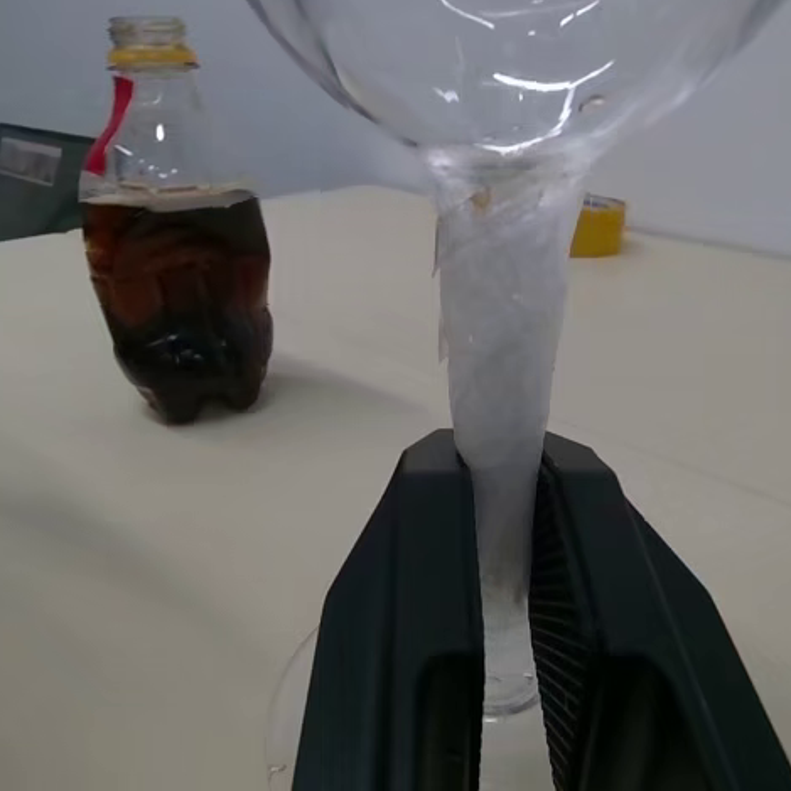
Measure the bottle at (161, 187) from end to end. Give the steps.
Physical size ≈ 14.7 cm
Edge pixels: (122, 18), (212, 401)
Size in pixels = sqrt((212 - 122)^2 + (401 - 18)^2) = 393 px
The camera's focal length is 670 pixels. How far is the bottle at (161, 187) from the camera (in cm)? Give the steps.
Distance from the camera = focal length * physical size / size in pixels = 670 * 14.7 / 393 = 25.1 cm
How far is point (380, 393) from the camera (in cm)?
31.2
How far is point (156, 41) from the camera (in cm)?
23.5
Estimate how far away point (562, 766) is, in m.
0.068
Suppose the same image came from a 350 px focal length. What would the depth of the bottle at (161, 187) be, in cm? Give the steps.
Distance from the camera = focal length * physical size / size in pixels = 350 * 14.7 / 393 = 13.1 cm
